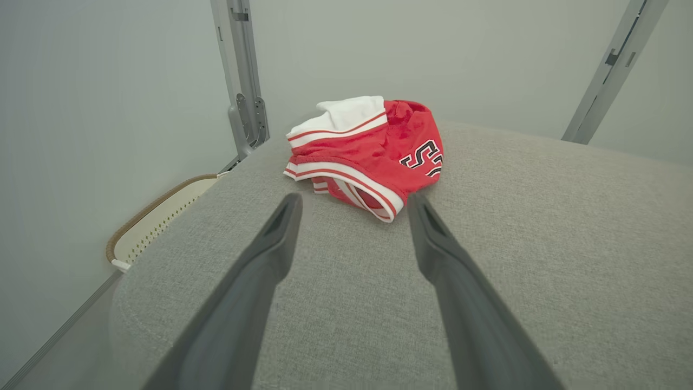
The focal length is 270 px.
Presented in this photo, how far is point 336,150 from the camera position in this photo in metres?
0.276

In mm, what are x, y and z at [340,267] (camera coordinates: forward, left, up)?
(229, 5, -70)

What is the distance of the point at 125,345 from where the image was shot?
203 mm

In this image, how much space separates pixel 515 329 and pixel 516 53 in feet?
2.666

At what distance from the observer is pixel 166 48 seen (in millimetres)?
563

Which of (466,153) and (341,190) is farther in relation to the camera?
(466,153)

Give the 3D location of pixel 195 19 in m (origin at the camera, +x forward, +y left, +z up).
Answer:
(0.629, 0.369, 0.410)

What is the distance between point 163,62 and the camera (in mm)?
563

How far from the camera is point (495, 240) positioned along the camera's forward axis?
0.250 meters

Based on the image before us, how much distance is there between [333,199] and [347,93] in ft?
2.051

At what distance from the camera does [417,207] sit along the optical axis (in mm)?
94

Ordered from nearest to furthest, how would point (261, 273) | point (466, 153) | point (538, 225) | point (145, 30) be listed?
point (261, 273) → point (538, 225) → point (466, 153) → point (145, 30)

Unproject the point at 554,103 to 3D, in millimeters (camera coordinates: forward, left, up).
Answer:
(696, -562, 224)

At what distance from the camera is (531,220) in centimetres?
27.0

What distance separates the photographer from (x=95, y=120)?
0.444m

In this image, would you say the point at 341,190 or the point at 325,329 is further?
the point at 341,190

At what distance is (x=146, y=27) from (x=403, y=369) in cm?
70.8

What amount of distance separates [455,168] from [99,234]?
2.051ft

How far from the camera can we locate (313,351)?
18.6 centimetres

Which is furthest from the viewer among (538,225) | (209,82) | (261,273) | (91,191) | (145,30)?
(209,82)

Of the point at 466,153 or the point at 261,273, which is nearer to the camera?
the point at 261,273

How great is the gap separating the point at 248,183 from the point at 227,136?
583 millimetres

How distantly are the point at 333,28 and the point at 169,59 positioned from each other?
0.433 m
